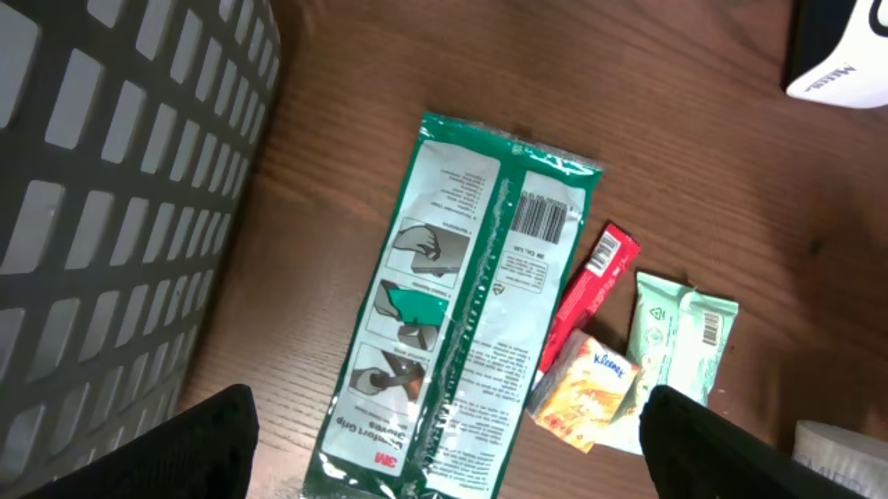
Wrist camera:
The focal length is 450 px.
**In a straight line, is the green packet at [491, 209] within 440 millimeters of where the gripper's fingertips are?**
yes

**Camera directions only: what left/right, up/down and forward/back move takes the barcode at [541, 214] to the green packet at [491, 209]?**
37 millimeters to the left, 3 millimeters up, 2 millimeters back

